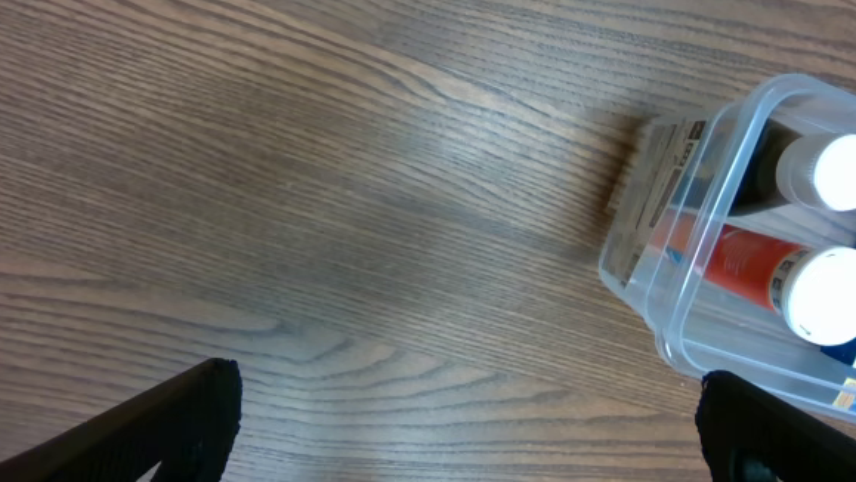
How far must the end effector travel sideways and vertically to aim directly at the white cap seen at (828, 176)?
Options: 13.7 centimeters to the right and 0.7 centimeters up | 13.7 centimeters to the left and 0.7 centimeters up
13.7 centimeters to the right and 0.7 centimeters up
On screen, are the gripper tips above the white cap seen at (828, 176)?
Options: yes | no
no
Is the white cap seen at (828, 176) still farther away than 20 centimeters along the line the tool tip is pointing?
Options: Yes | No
No
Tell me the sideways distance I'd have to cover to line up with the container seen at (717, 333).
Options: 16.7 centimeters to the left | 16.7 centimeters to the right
16.7 centimeters to the right
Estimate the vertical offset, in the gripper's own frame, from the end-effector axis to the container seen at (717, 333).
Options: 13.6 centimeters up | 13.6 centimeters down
13.6 centimeters down
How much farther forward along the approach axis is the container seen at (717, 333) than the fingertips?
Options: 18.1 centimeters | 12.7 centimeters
18.1 centimeters
